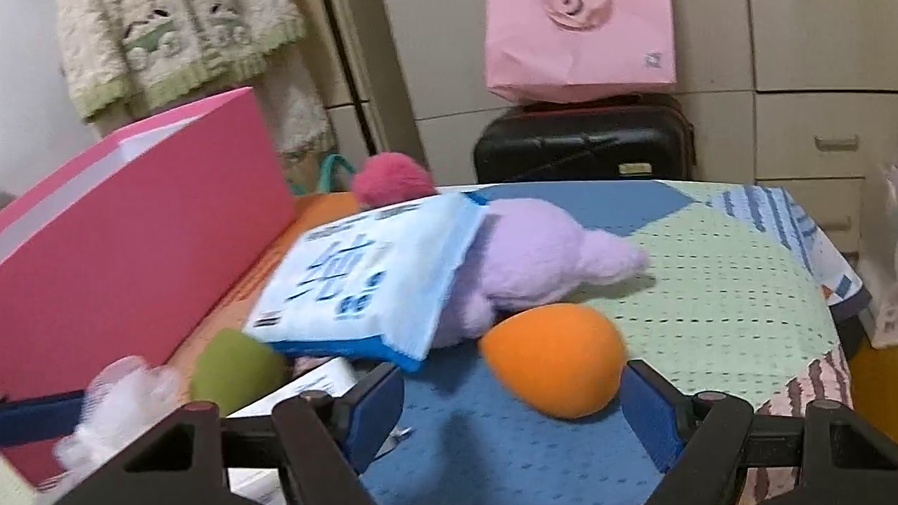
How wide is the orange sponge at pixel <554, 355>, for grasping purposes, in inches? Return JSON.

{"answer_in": 1.8}

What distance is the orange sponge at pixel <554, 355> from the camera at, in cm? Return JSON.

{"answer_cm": 16.8}

